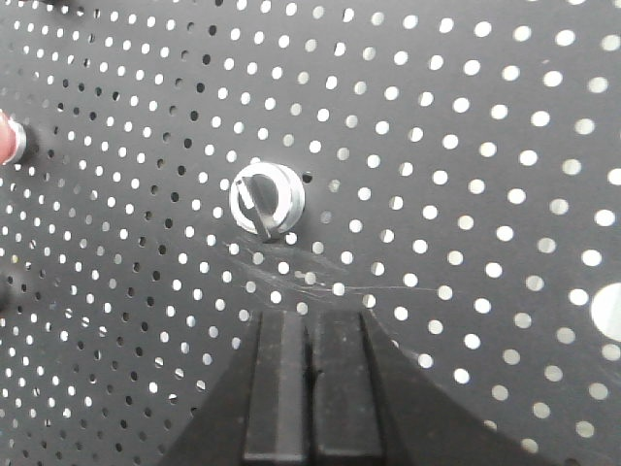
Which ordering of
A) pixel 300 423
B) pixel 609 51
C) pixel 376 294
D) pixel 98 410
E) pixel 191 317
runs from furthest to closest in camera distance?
1. pixel 98 410
2. pixel 191 317
3. pixel 376 294
4. pixel 609 51
5. pixel 300 423

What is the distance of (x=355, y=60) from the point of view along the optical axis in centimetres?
23.2

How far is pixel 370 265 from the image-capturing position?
229mm

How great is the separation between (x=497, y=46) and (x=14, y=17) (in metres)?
0.329

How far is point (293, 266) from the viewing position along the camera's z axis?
24.8 centimetres

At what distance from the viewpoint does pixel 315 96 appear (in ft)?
0.793

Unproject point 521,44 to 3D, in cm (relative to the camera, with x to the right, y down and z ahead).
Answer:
(8.8, -7.2, 20.1)

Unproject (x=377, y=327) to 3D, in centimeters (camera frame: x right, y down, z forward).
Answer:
(1.5, 2.4, 10.3)

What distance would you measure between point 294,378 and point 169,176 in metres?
0.218

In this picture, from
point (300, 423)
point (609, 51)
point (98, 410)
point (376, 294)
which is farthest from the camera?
point (98, 410)

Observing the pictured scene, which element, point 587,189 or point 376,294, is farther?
point 376,294

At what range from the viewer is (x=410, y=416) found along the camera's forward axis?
0.231 ft

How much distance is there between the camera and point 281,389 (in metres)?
0.083

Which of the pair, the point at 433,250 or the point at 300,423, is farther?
the point at 433,250

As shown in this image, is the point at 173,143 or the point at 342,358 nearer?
the point at 342,358

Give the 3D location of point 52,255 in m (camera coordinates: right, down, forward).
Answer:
(-0.174, 0.027, 0.328)

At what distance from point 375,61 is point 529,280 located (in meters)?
0.119

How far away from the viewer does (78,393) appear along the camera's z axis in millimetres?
320

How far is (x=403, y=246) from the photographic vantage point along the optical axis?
222 millimetres

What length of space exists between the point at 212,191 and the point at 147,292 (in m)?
0.077

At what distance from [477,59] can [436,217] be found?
70 mm

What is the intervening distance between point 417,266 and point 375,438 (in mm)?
151

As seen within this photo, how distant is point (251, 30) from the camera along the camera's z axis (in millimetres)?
258
